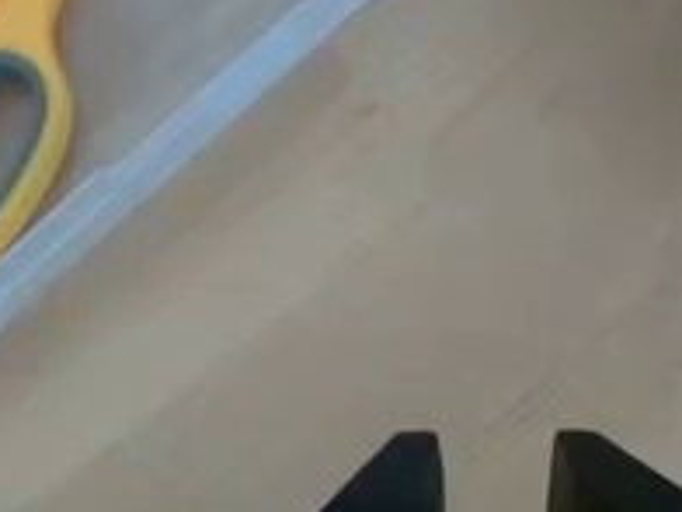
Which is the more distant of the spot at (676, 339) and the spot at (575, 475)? the spot at (676, 339)
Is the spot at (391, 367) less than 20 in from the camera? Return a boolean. true
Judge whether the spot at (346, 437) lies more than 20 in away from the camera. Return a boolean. false
